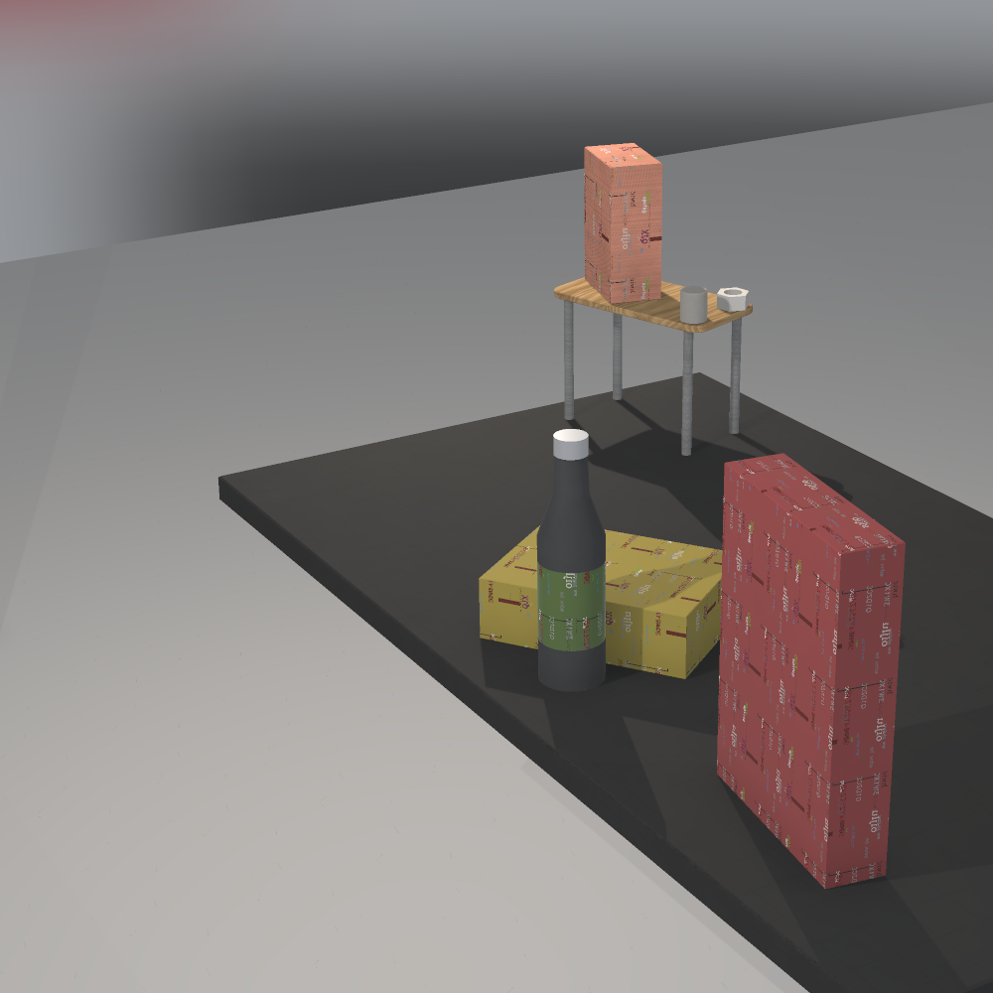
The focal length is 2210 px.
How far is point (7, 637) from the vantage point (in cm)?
400.5

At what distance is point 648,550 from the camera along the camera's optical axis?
2075mm

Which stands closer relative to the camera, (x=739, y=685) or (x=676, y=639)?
(x=739, y=685)

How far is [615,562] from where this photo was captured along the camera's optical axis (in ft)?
6.731

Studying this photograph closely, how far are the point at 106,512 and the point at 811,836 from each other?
3.058 m

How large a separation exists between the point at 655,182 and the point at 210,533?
216.9 cm

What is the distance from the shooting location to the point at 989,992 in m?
1.547

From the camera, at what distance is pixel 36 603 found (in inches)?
162.78

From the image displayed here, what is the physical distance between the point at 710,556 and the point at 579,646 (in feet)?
0.640

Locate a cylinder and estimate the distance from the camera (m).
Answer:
(693, 305), 2.389 m

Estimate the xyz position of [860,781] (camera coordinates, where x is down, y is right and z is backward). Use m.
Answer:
(0.210, 0.268, -1.626)

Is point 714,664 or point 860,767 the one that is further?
point 714,664

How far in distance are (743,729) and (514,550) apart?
0.399 metres

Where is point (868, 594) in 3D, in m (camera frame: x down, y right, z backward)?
(0.069, 0.263, -1.566)

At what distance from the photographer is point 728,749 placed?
5.846ft

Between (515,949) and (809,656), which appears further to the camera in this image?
(515,949)

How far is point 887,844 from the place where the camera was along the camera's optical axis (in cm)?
165.7

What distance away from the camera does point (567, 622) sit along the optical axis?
192.3cm
